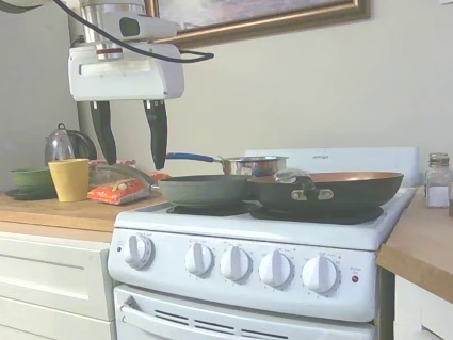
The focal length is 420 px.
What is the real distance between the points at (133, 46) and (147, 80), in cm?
4.6
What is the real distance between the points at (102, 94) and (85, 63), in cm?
5.4
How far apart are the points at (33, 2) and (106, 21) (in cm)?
8.6
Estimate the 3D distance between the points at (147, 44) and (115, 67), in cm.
7.9
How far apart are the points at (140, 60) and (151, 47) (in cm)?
3.6
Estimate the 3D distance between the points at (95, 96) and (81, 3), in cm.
12.8
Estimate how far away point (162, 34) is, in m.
0.549
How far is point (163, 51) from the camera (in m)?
0.543
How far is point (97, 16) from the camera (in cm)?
54.9
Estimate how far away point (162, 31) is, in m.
0.548
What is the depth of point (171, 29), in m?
0.562
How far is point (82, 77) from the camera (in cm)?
62.6
